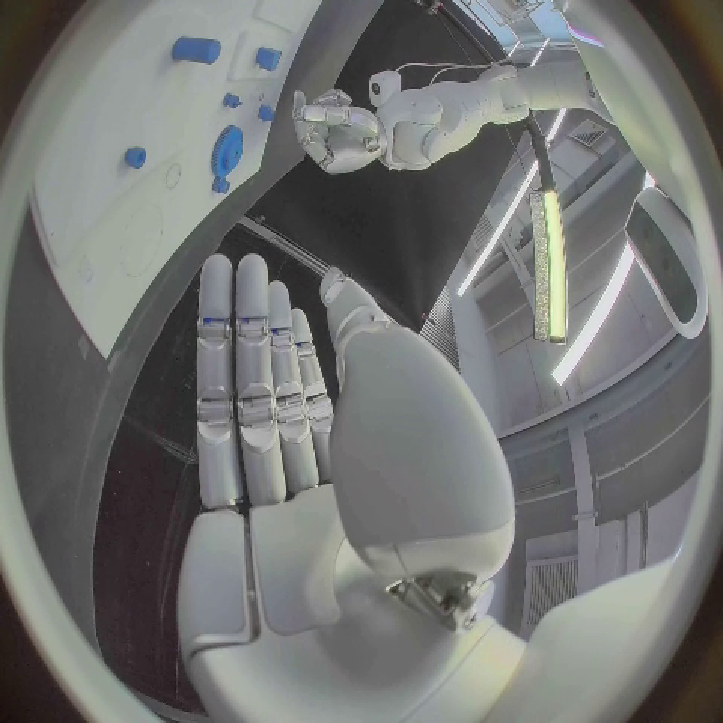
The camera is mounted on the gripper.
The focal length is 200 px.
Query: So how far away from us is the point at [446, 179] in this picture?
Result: 967 mm
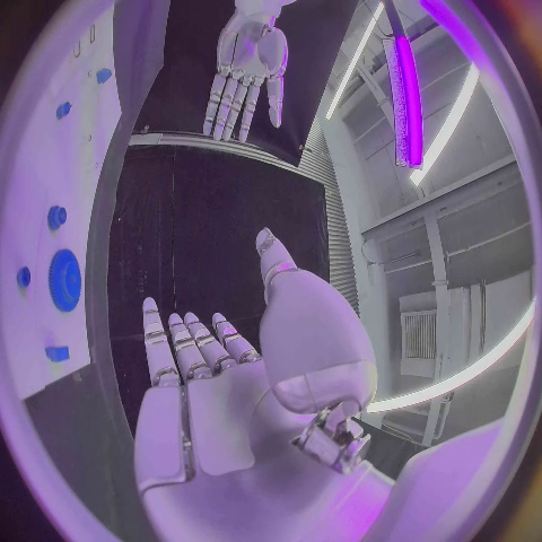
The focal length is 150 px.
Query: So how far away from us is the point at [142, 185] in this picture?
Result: 575 mm
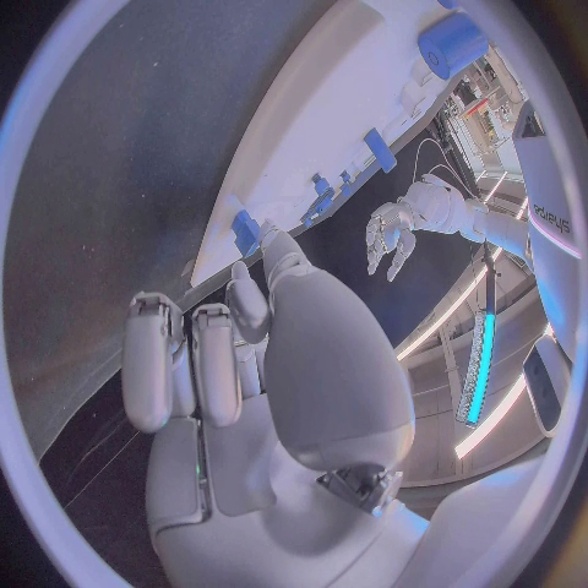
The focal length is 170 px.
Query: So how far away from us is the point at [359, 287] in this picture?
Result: 1167 mm
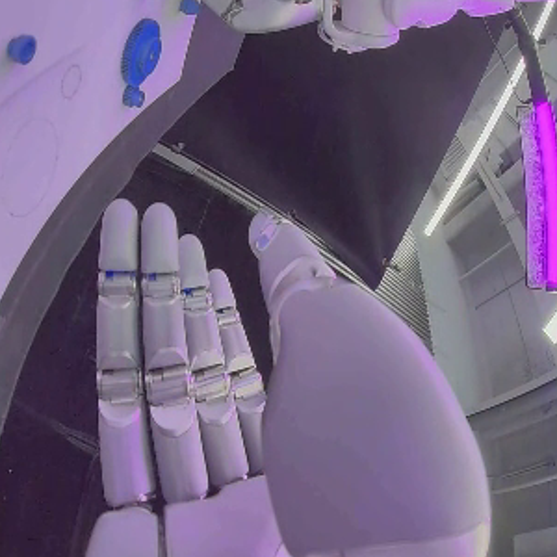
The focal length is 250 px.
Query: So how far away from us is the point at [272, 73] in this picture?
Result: 951 mm
